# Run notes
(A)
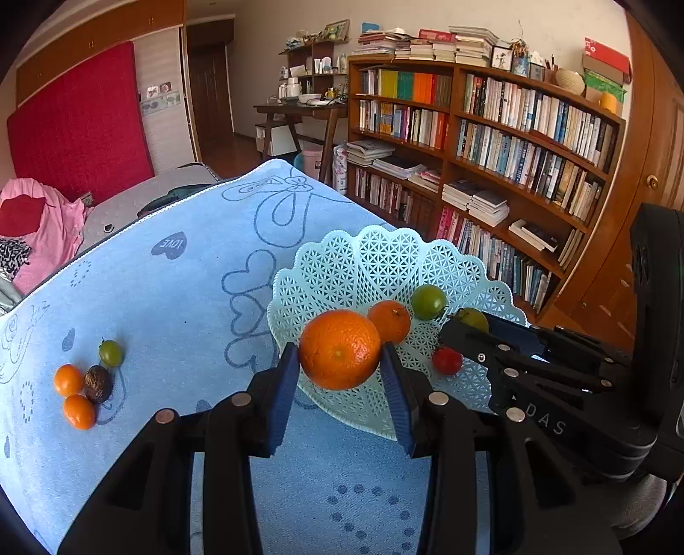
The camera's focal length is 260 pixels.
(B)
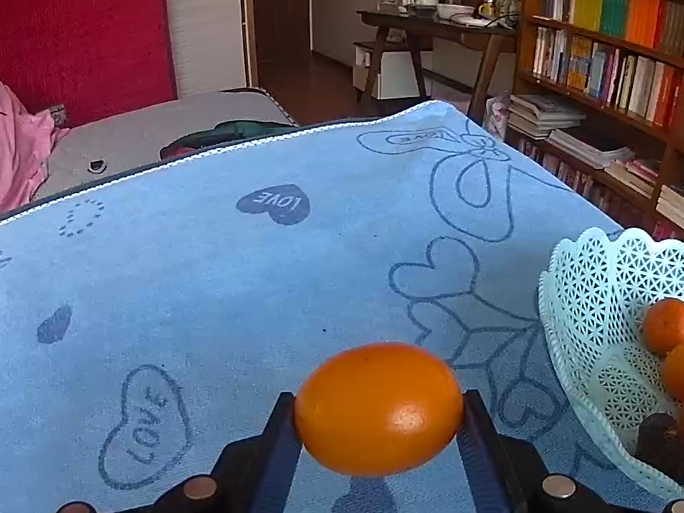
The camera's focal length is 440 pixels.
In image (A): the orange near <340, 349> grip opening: 3.7 cm
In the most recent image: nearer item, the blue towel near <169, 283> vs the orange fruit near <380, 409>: the orange fruit
